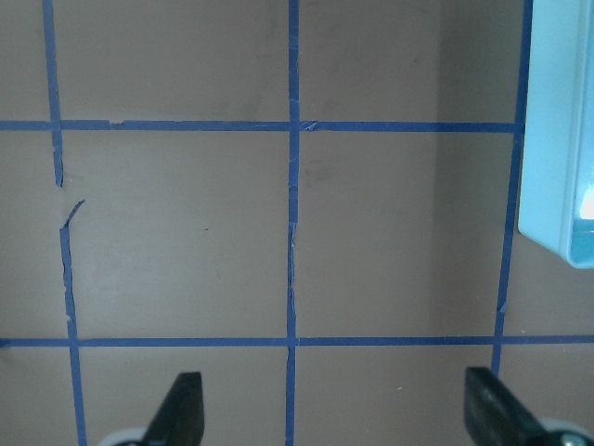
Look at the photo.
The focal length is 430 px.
Pixel (310, 283) has a depth from the camera of 0.482 meters.
Pixel (438, 386) has a depth from the camera of 0.512 meters.
From the look of it, pixel (148, 21) is 0.426 meters from the camera.
The distance between the lens and pixel (100, 38) is 0.427 meters.
The straight-line distance between pixel (438, 386) and pixel (148, 21) is 0.511 meters.
